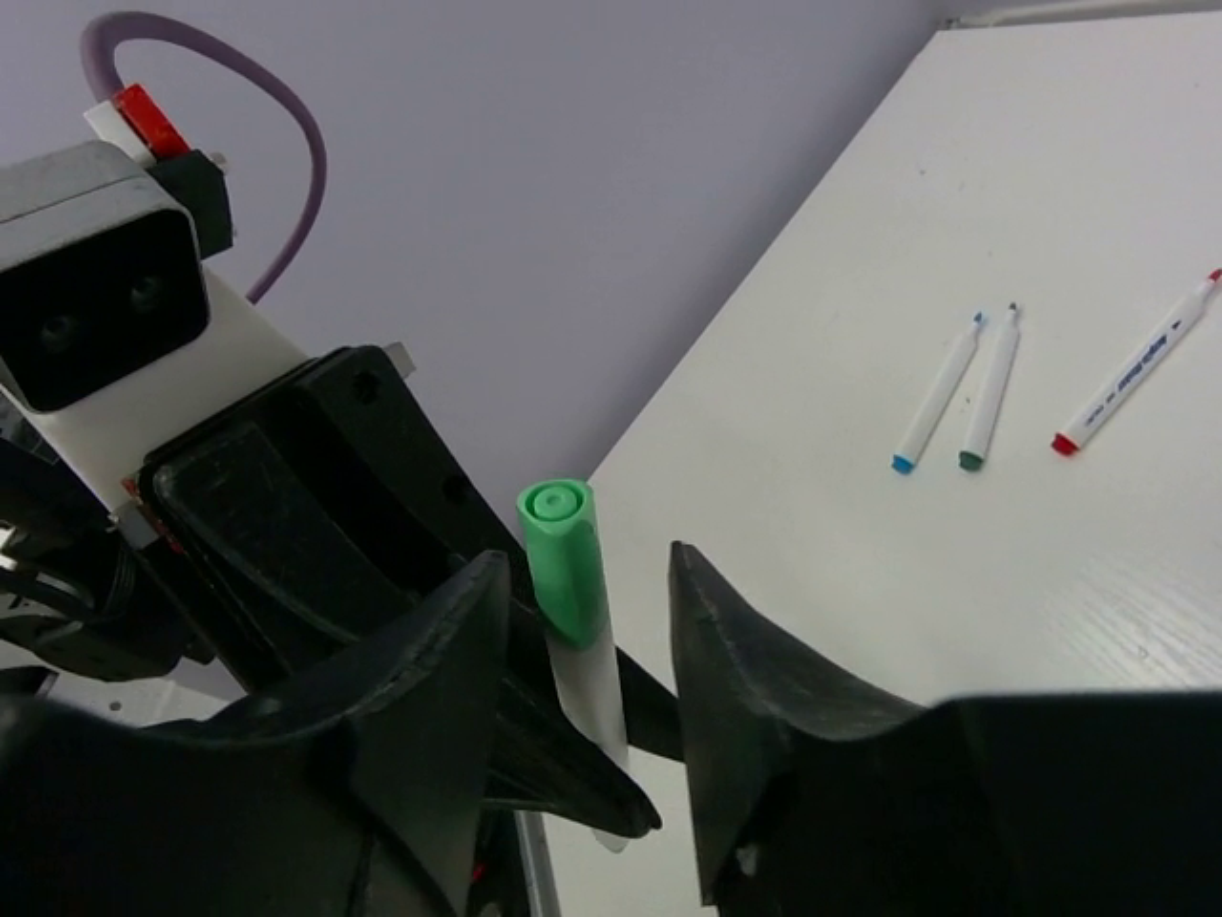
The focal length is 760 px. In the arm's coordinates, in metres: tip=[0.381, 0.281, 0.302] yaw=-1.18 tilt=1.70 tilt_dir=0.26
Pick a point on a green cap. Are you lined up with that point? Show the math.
Green cap: at (554, 507)
Going straight down, the gripper lands at: (1155, 914)
Gap right in the image ~ 0.015 m, after correcting for the viewing angle (in raw pixels, the point is left of the landing spot)
Gap up in the image ~ -0.011 m, after correcting for the viewing angle (in raw pixels, the point is above the landing spot)
Image right, in the arm's axes = (cos(yaw), sin(yaw)) = (cos(-1.18), sin(-1.18)) = (0.381, -0.925)
Image up, in the arm's axes = (-sin(yaw), cos(yaw)) = (0.925, 0.381)
Move = gap right * image right + gap up * image up = 0.015 * (0.381, -0.925) + (-0.011) * (0.925, 0.381) = (-0.004, -0.018) m
New position = tip + move = (0.381, 0.281) + (-0.004, -0.018) = (0.377, 0.263) m
Length of the move = sqrt((-0.004)**2 + (-0.018)**2) = 0.018 m
Lined up (within 0.02 m)? 0.018 < 0.02, so yes
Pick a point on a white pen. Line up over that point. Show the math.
White pen: at (961, 354)
Going straight down, the gripper lands at: (1155, 914)
Gap right in the image ~ 0.052 m, after correcting for the viewing angle (in raw pixels, the point is left of the landing spot)
Gap up in the image ~ 0.298 m
Image right, in the arm's axes = (cos(yaw), sin(yaw)) = (cos(-1.18), sin(-1.18)) = (0.381, -0.925)
Image up, in the arm's axes = (-sin(yaw), cos(yaw)) = (0.925, 0.381)
Move = gap right * image right + gap up * image up = 0.052 * (0.381, -0.925) + 0.298 * (0.925, 0.381) = (0.295, 0.065) m
New position = tip + move = (0.381, 0.281) + (0.295, 0.065) = (0.676, 0.346) m
Length of the move = sqrt(0.295**2 + 0.065**2) = 0.302 m
Lined up to begin with (within 0.02 m)? 0.302 >= 0.02, so no
